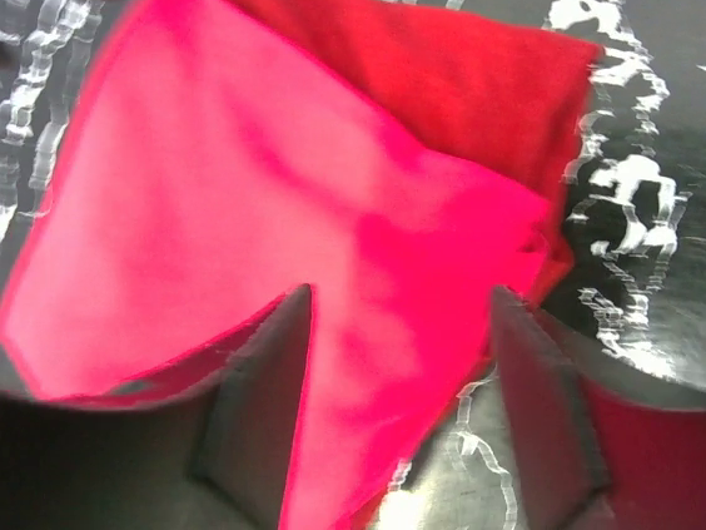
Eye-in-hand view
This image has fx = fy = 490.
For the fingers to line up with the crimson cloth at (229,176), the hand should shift 8 centimetres to the left.
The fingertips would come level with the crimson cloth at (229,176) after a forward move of 9 centimetres.
